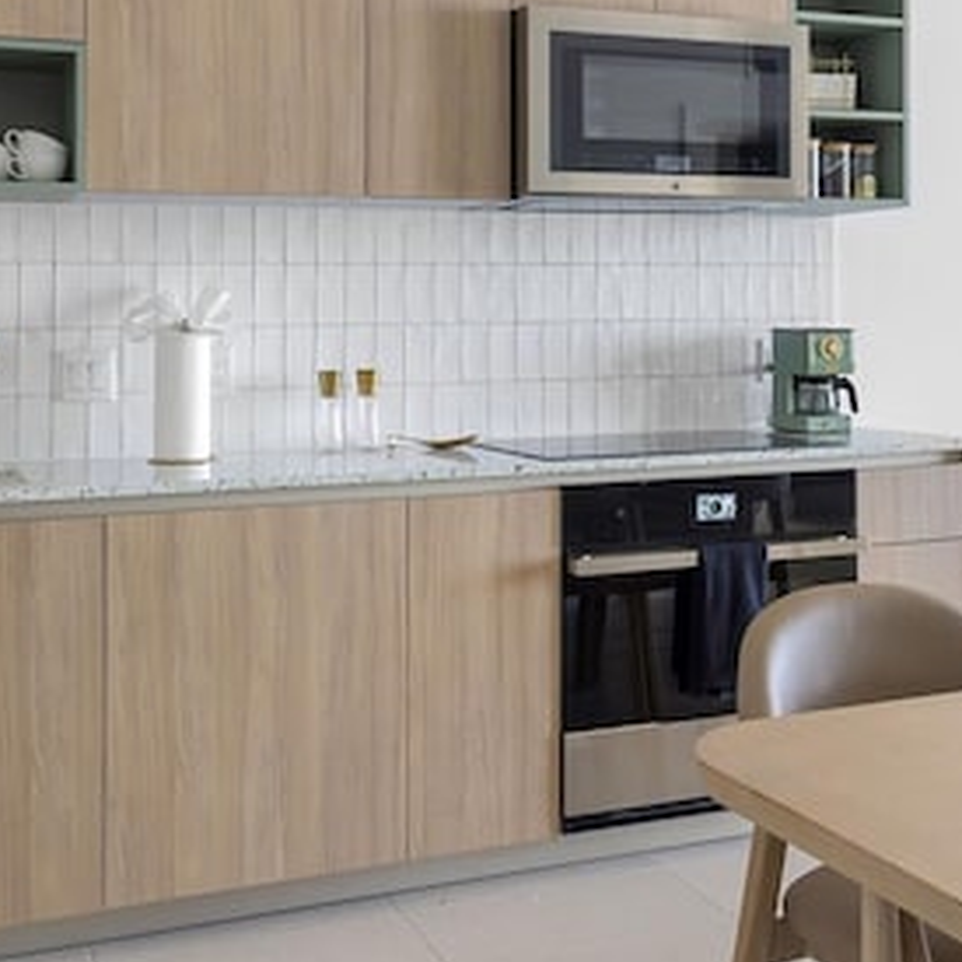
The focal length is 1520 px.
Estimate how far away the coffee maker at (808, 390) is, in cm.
388.5
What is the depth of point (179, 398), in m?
3.316
